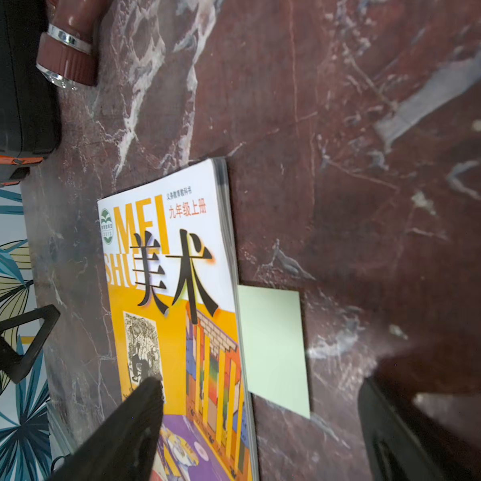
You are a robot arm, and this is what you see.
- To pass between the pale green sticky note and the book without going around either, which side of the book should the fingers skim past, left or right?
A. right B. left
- A
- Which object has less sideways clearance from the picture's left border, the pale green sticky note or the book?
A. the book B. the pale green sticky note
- A
